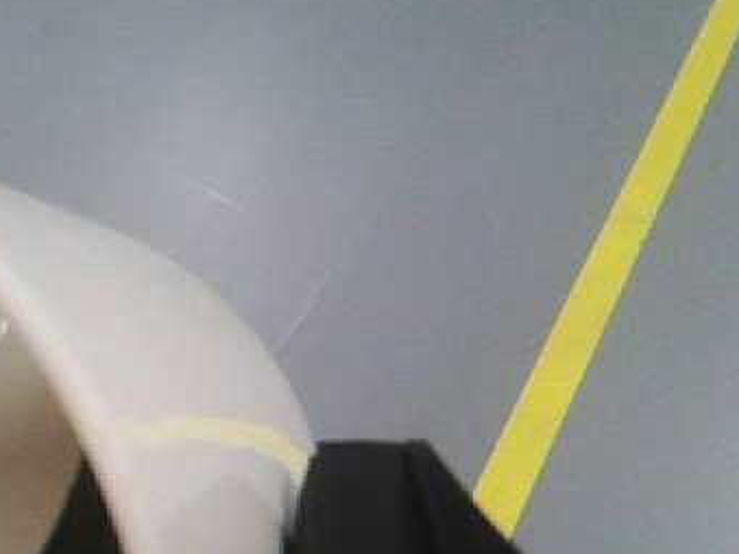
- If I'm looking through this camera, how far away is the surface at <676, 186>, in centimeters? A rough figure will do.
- roughly 146 centimeters
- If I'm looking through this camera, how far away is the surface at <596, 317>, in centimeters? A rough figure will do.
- roughly 134 centimeters
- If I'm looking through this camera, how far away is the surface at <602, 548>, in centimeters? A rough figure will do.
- roughly 116 centimeters
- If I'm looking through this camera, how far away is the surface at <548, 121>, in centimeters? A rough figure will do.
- roughly 153 centimeters
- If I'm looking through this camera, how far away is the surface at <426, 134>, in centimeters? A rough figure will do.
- roughly 152 centimeters
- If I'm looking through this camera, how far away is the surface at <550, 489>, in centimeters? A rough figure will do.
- roughly 120 centimeters
